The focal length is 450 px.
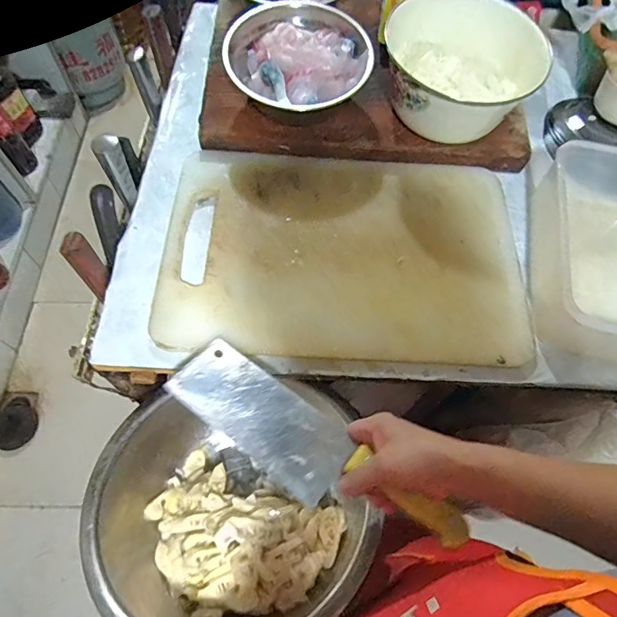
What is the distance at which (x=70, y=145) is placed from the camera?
1.779 meters

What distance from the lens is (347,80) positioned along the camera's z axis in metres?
0.597

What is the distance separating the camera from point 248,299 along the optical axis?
517 millimetres

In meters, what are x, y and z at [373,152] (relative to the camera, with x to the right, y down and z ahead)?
(0.091, -0.217, 0.622)

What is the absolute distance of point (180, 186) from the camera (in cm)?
59.9

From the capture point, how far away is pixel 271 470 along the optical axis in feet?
1.259

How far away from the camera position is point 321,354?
495 mm

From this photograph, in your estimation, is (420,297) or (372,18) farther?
(372,18)

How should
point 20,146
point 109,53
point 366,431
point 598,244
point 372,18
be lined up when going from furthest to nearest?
point 109,53 > point 20,146 > point 372,18 > point 598,244 > point 366,431

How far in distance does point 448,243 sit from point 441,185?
0.096 metres

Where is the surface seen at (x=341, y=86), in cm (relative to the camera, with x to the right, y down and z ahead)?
(4.4, -29.6, 59.6)

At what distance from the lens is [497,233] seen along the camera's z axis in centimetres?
57.8

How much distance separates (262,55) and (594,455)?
750 mm

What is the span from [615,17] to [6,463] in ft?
5.538

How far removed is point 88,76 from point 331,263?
5.869 ft

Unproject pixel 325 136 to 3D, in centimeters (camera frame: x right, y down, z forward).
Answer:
(2.3, -23.4, 61.0)

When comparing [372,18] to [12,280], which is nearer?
[372,18]

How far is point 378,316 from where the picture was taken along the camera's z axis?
0.512 m

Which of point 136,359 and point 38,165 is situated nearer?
point 136,359

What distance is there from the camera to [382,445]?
1.251ft

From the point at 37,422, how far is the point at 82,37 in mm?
1440

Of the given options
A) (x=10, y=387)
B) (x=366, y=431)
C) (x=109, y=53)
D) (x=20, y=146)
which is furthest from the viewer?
(x=109, y=53)

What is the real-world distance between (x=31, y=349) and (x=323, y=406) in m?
1.262
